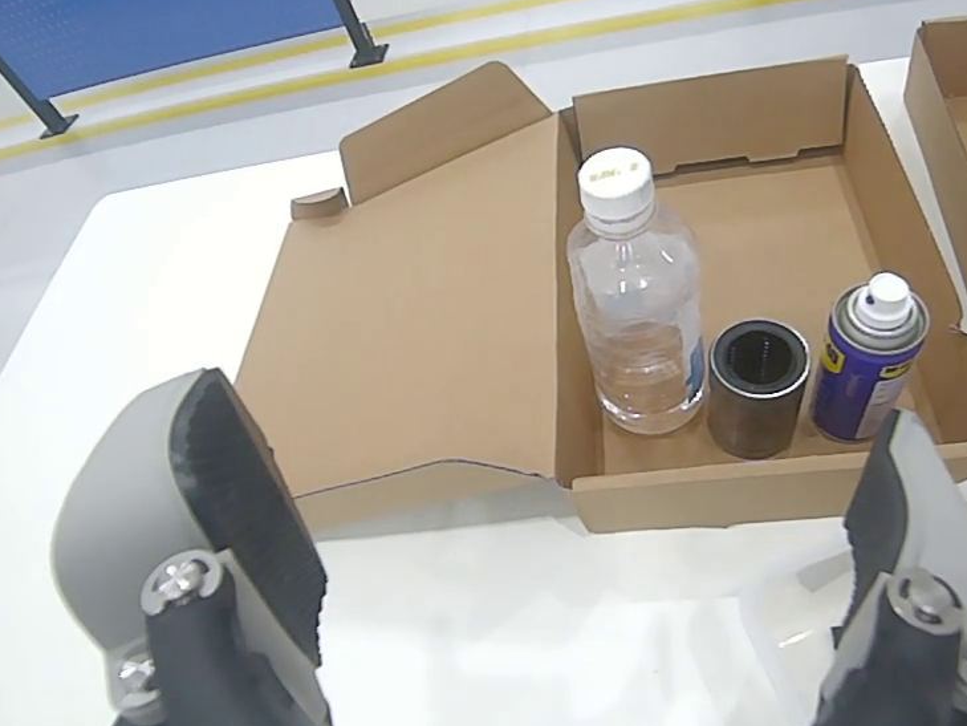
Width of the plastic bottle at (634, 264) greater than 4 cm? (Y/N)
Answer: Y
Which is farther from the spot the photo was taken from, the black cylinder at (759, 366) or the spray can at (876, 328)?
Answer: black cylinder
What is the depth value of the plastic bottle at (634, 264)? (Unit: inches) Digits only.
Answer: 11.6
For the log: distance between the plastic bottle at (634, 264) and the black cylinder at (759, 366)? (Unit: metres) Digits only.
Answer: 0.097
